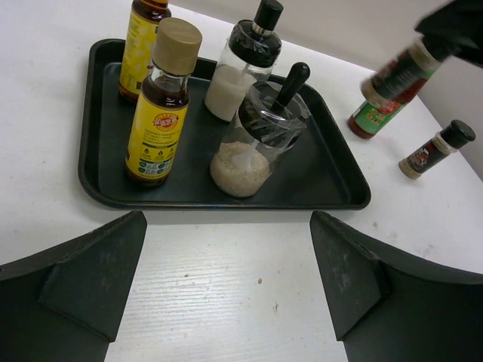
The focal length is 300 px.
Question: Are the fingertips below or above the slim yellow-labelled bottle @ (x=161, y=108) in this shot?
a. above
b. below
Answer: b.

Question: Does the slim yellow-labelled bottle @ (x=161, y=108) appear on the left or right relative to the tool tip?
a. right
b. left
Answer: b.

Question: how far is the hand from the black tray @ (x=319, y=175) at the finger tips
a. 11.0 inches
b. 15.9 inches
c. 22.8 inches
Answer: a.

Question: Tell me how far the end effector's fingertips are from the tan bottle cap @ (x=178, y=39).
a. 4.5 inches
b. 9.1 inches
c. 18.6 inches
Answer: a.

